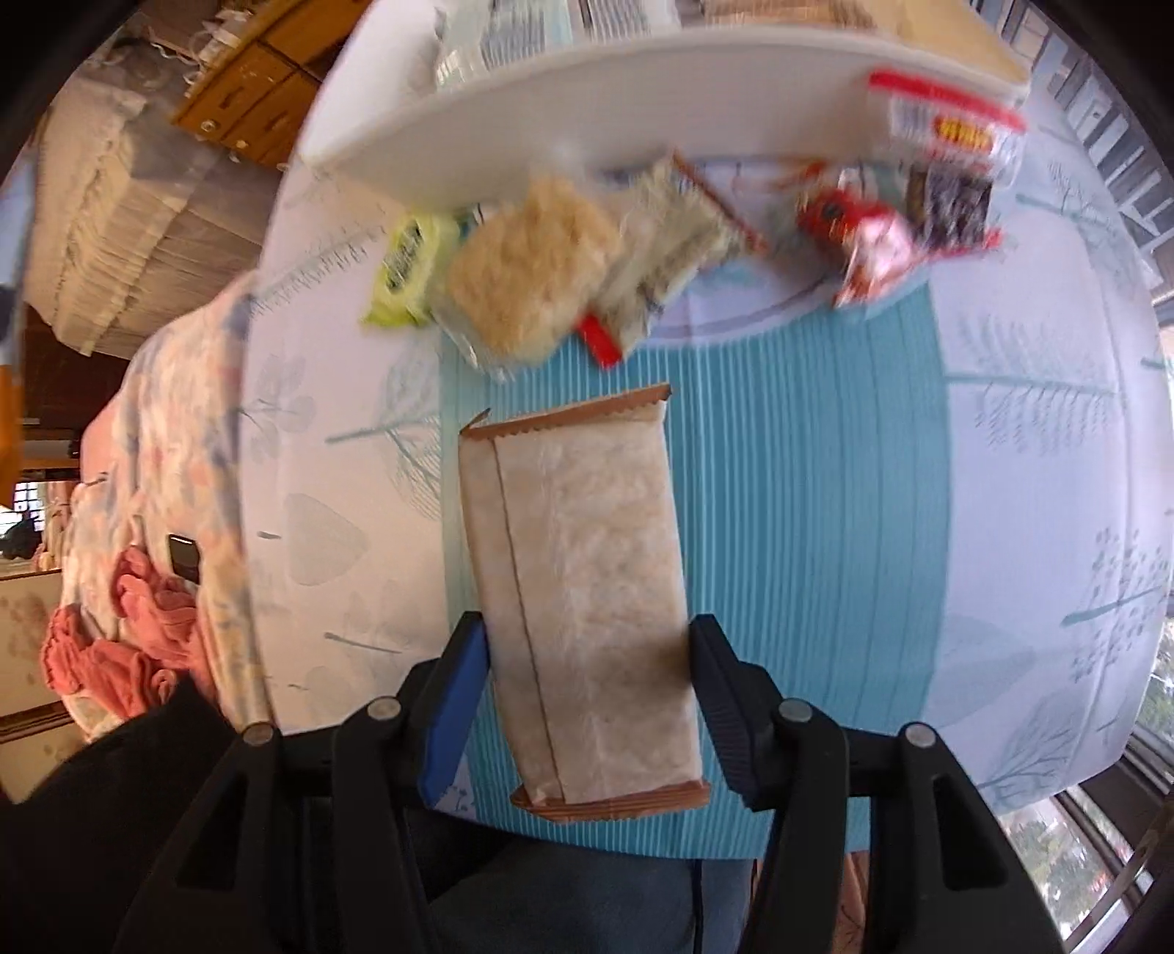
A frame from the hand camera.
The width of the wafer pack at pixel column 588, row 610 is 5.2 centimeters.
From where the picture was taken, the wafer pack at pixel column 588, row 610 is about 10.9 centimeters away.
